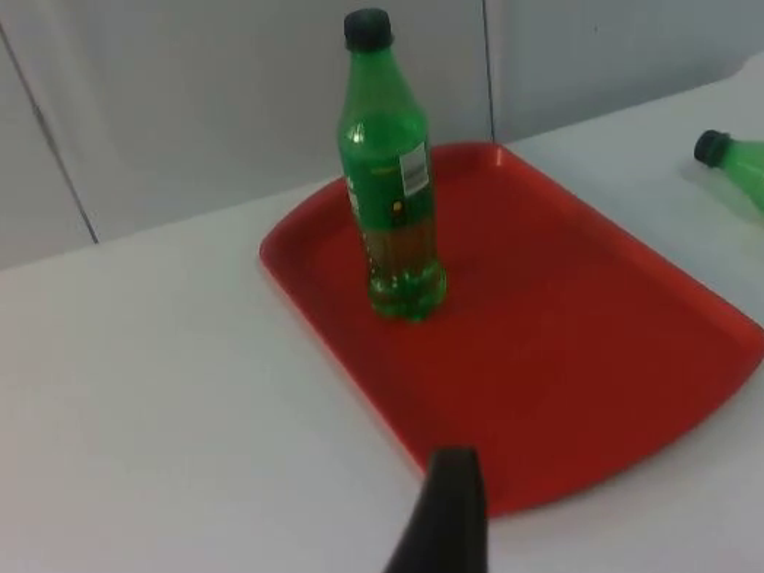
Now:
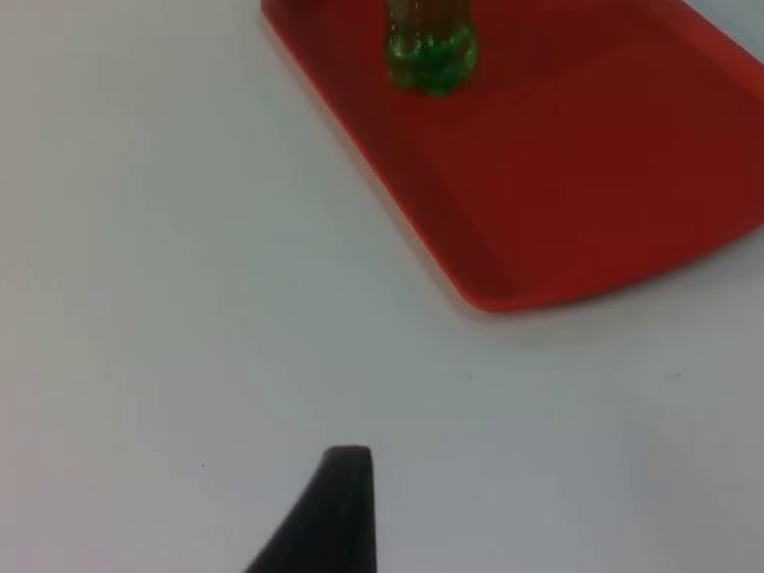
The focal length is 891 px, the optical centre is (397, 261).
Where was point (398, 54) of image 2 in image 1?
[380, 289]
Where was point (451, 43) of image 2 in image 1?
[424, 275]
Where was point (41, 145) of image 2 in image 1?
[73, 394]
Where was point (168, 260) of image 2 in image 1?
[189, 492]
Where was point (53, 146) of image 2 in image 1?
[83, 395]
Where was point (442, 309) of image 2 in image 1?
hidden
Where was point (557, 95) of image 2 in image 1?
[519, 313]
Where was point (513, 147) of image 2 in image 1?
[485, 363]
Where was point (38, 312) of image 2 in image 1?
[76, 552]
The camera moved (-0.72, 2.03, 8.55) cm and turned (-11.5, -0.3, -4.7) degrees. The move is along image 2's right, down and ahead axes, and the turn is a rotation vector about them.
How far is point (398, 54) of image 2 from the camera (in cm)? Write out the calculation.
Match in image 1: (380, 289)
Lens distortion: small
With the camera's turn undone = (380, 289) rotated by (11.5, 0.3, 4.7) degrees = (390, 108)
Parallax in y = 108 - 54 = 54 px
Pixels from centre = 108 - 261 = -153 px
Depth = (focal length · move down - pixels from centre · move ahead) / parallax = (891 · 2.03 - (-153) · 8.55) / 54 = (1808.73 - (-1308.15)) / 54 = 3116.88 / 54 = 57.7 cm
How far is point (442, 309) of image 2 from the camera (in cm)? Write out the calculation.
Match in image 1: hidden, so can't triangulate
Depth by eye ≈ 48.4 cm
